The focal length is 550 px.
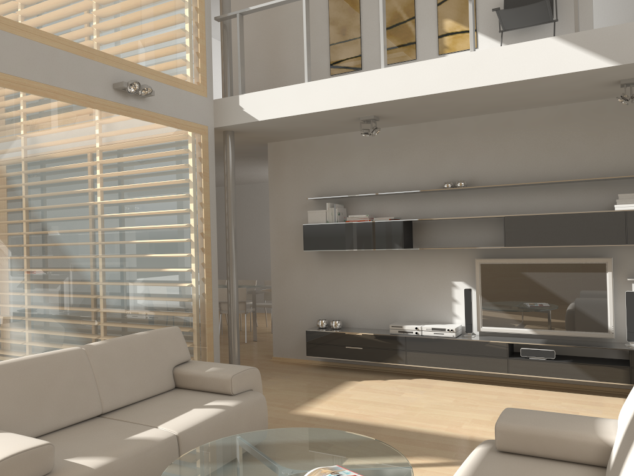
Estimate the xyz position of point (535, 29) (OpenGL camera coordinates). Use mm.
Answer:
(2129, 2026, -5387)

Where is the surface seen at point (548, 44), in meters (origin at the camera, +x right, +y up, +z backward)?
(1.81, 1.51, -4.31)

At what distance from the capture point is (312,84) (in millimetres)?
5323

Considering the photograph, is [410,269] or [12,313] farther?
[410,269]

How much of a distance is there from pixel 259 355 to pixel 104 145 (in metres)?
3.61

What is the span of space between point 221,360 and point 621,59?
5.30m

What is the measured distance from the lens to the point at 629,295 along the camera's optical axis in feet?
16.1

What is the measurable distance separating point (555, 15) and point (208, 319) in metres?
4.54

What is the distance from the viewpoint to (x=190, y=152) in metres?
5.57

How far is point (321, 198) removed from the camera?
20.7 ft

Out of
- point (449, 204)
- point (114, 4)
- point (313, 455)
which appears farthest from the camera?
point (449, 204)

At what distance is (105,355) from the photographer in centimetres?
356

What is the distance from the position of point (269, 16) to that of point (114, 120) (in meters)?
2.98

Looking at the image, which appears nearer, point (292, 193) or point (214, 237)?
point (214, 237)

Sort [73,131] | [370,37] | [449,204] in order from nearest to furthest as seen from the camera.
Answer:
[73,131] < [449,204] < [370,37]

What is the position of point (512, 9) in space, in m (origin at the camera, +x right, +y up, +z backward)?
(1.75, 2.04, -4.96)

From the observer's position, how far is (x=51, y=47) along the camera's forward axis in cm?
421

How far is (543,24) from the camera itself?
5354 mm

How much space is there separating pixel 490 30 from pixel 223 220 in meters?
7.62

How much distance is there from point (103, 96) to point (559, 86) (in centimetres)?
382

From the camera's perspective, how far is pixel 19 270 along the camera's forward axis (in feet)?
13.0

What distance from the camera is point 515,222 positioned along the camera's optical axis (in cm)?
521

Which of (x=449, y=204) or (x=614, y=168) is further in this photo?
(x=449, y=204)
